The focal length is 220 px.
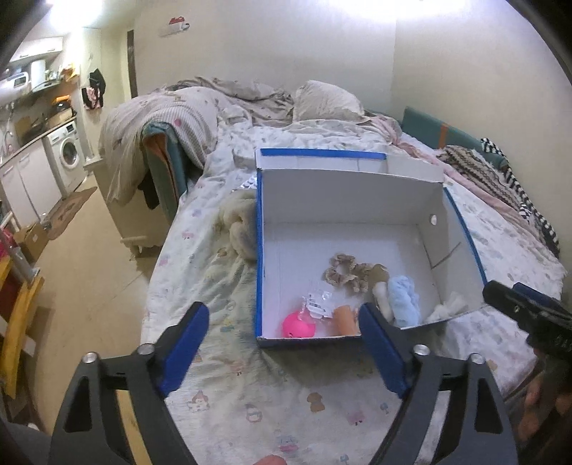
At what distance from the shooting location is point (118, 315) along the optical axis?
77.2 cm

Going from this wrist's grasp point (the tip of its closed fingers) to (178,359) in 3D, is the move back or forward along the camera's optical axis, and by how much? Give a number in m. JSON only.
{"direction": "back", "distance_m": 0.060}

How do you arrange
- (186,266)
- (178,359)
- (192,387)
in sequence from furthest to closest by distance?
(186,266), (192,387), (178,359)

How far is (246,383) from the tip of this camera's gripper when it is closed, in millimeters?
187

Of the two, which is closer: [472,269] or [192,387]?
[192,387]

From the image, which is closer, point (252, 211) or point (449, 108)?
point (252, 211)

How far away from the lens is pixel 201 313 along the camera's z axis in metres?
0.099

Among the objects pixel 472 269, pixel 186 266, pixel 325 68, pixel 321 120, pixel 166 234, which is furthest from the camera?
pixel 325 68

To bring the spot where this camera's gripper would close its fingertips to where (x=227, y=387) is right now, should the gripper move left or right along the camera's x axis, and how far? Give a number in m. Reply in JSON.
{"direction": "left", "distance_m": 0.072}

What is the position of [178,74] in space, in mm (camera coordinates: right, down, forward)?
(-775, -1243, 1130)

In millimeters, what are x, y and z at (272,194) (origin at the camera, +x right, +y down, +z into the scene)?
(-17, -78, 342)

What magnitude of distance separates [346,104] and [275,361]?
1307 millimetres

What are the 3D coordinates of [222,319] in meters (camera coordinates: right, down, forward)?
(-0.091, 0.113, 0.305)

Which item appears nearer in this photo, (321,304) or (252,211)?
(321,304)

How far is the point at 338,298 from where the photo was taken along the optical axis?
13.06 inches

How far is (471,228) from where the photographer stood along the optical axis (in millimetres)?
493

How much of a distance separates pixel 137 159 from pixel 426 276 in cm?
75.2

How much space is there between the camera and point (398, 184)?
1.077 feet

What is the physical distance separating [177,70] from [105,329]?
5.644 feet

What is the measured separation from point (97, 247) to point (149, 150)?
108.5cm

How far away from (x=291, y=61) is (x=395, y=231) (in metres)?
1.606

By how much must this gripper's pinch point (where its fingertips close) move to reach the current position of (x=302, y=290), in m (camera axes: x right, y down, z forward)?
(0.030, 0.039, 0.207)

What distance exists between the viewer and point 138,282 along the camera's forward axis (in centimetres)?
90.6

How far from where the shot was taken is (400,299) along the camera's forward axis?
27.8 cm

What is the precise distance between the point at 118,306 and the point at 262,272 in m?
0.991

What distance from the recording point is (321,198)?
354 millimetres

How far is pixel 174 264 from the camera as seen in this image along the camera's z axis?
365mm
